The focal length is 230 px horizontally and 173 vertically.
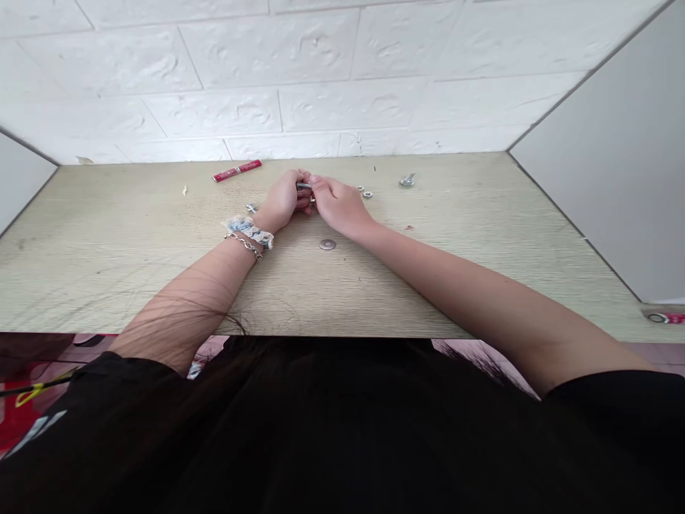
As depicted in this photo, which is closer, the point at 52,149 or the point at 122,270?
the point at 122,270

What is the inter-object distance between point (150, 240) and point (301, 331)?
28.0 centimetres

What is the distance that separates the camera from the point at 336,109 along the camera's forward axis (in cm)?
34.6

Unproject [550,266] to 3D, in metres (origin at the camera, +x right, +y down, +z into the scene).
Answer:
(0.250, 0.016, 0.351)

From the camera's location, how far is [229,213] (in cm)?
32.8

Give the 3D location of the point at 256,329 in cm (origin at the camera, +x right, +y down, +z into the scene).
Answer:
(-9.6, 10.8, 23.9)

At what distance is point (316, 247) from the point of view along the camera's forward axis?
312 millimetres

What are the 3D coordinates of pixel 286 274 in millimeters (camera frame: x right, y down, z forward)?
(-73, 30, 283)

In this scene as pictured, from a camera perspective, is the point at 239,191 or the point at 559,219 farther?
the point at 559,219

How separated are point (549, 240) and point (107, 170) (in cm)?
74.3

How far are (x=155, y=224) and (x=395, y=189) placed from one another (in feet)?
1.290

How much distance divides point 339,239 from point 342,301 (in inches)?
4.52

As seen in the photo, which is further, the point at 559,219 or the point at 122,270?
the point at 559,219

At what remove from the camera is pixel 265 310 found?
0.831 feet

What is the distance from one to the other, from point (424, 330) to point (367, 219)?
0.175m

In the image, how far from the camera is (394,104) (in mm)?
355

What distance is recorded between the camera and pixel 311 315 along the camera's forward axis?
259 mm

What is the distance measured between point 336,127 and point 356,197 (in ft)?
0.646

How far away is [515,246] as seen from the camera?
0.359 meters

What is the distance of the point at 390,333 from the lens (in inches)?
10.39

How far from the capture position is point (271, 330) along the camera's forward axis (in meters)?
0.242
